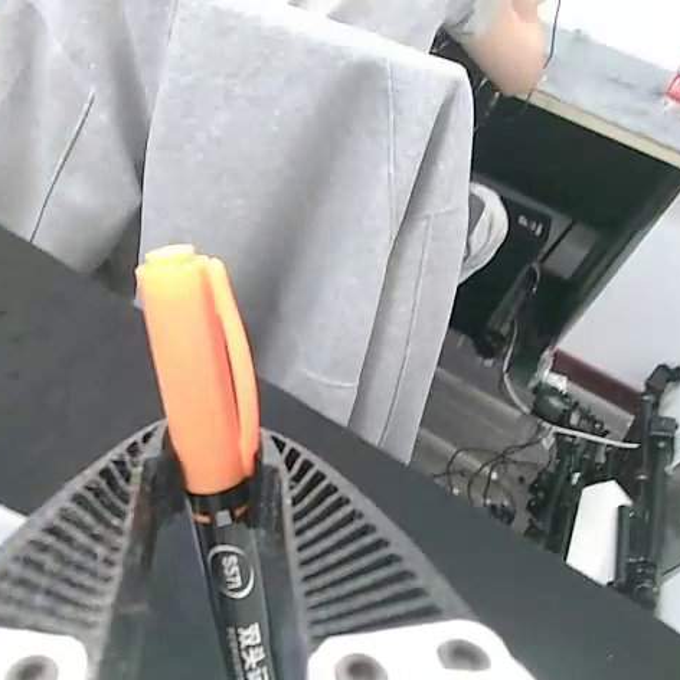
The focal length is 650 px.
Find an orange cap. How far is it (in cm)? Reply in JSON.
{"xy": [200, 353], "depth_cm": 12.4}
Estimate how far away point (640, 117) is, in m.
1.344
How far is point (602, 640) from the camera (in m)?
0.446
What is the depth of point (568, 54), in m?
1.545
